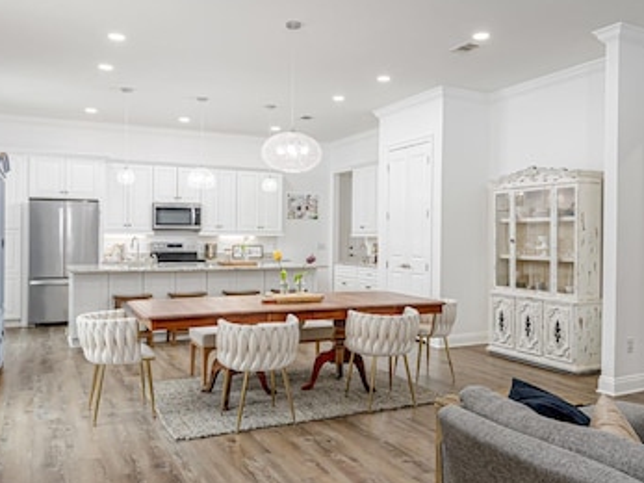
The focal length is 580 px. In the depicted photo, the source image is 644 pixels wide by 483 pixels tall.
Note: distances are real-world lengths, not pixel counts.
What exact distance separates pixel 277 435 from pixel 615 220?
3.15 m

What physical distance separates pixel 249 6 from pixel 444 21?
58.6 inches

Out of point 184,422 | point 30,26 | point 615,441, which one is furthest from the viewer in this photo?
point 30,26

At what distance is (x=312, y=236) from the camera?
33.6 feet

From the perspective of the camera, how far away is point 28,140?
8.39 m

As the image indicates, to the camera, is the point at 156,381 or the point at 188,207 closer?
the point at 156,381

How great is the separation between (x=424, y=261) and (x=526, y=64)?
2.40m

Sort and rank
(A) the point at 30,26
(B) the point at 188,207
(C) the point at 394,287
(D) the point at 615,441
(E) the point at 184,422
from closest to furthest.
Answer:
(D) the point at 615,441, (E) the point at 184,422, (A) the point at 30,26, (C) the point at 394,287, (B) the point at 188,207

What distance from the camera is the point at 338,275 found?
9.49 m

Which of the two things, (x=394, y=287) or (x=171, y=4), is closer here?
(x=171, y=4)

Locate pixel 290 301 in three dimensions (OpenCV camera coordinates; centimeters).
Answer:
(-24, 49, 476)

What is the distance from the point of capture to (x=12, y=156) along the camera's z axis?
26.7ft

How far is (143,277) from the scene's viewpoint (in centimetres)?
728

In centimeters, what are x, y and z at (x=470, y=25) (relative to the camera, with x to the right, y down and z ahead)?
(118, -171, 458)

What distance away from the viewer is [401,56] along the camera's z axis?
539cm

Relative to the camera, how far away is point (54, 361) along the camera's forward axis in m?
5.99

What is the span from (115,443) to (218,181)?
609 centimetres

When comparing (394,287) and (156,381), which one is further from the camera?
(394,287)

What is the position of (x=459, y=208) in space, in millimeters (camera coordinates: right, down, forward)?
(1582, -369, 6580)

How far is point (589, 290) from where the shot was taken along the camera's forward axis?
521cm

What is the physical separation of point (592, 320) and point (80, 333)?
169 inches

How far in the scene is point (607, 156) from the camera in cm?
472

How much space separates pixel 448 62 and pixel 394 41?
32.1 inches
